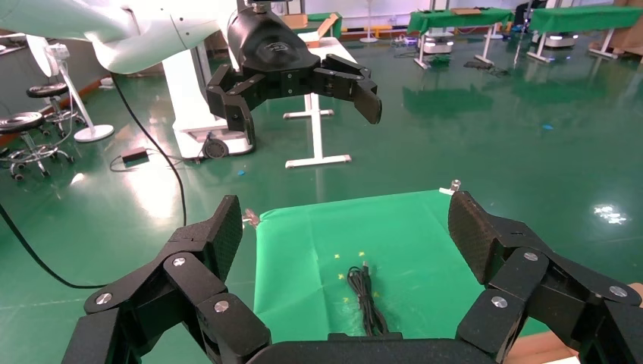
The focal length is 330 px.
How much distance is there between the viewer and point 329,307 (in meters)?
0.663

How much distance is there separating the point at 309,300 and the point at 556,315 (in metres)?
0.623

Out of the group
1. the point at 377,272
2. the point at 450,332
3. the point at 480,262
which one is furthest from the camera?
the point at 377,272

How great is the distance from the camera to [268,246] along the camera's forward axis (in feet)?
2.672

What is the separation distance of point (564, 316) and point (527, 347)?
0.602 meters

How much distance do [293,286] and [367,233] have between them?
0.239 m

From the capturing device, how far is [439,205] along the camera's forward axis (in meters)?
0.932

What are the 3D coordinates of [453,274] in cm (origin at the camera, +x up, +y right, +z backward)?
(-19.4, 28.4, -72.4)

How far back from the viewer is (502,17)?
3.570m

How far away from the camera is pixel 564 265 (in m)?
0.098

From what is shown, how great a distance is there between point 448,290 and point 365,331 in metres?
0.203

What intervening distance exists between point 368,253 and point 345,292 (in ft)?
0.411

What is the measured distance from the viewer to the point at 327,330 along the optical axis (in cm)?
62.0

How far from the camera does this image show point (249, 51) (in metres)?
0.301

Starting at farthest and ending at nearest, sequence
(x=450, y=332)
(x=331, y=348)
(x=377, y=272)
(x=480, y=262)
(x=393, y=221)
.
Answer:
(x=393, y=221)
(x=377, y=272)
(x=450, y=332)
(x=480, y=262)
(x=331, y=348)

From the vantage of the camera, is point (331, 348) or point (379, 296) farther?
point (379, 296)

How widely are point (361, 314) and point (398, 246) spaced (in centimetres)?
21.2

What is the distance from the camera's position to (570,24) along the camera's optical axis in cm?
323.9

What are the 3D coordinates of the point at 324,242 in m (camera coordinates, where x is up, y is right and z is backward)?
(-0.140, 0.001, -0.819)

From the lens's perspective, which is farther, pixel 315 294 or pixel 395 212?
pixel 395 212

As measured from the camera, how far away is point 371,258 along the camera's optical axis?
2.525 ft

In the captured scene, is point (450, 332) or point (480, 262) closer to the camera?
point (480, 262)

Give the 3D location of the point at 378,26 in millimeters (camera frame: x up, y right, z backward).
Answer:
(2065, 712, -4260)
